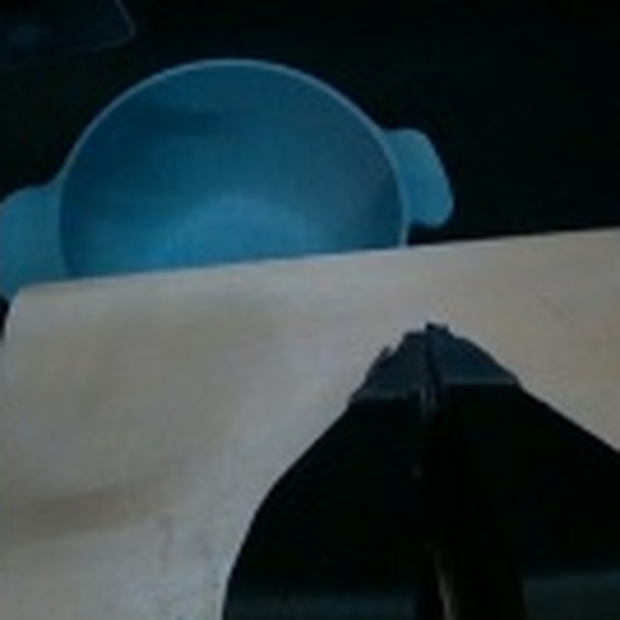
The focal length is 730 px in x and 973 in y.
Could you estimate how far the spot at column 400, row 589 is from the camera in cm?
Approx. 7.3 cm.

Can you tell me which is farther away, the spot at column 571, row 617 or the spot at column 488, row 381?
The spot at column 488, row 381.

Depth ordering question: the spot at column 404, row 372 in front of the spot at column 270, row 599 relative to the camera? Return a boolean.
False

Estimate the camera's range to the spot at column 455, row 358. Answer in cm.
Approx. 12.3 cm.

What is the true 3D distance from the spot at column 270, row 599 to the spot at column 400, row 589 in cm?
Approx. 1.3 cm.

